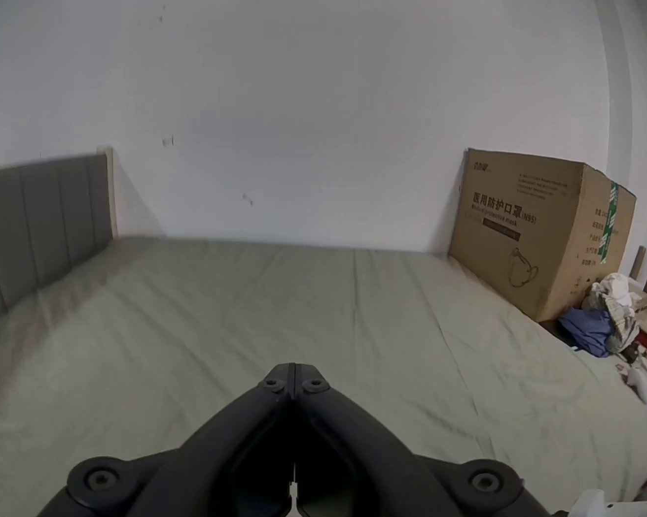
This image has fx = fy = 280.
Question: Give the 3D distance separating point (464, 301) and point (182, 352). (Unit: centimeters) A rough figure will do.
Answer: 78

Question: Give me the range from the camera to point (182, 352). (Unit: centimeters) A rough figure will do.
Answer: 45

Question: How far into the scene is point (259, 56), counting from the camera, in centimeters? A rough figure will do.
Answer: 84

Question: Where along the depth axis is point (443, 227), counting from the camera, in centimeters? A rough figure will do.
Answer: 123

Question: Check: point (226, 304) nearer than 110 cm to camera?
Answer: yes

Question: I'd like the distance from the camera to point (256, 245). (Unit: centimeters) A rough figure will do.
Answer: 104

